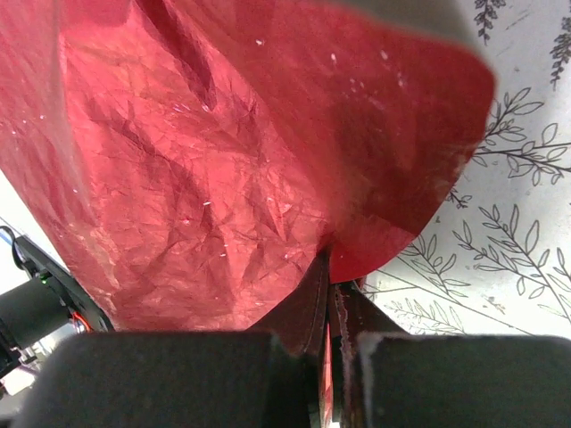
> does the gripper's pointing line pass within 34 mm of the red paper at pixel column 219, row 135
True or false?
False.
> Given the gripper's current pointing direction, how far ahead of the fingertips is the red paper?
32 mm.
